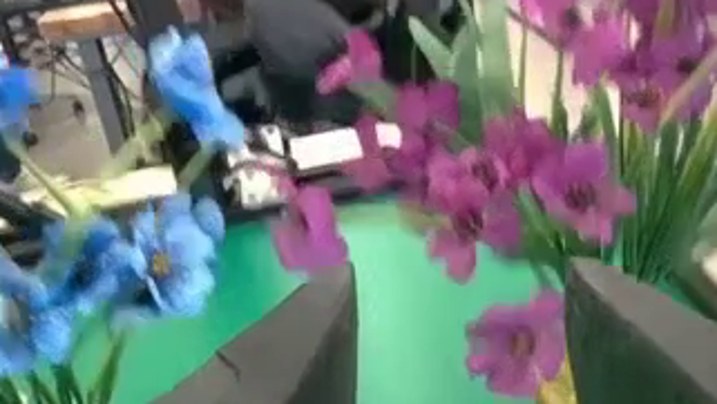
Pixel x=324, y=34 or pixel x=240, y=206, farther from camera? It's pixel x=240, y=206.
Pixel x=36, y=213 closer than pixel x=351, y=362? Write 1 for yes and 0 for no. 0
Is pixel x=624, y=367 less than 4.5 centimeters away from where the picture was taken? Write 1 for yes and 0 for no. 0
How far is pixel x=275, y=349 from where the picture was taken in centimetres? Somewhere near 8 centimeters.
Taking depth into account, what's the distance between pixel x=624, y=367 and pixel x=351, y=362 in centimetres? It comes to 3 centimeters.
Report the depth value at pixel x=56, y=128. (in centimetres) That's 335 centimeters.
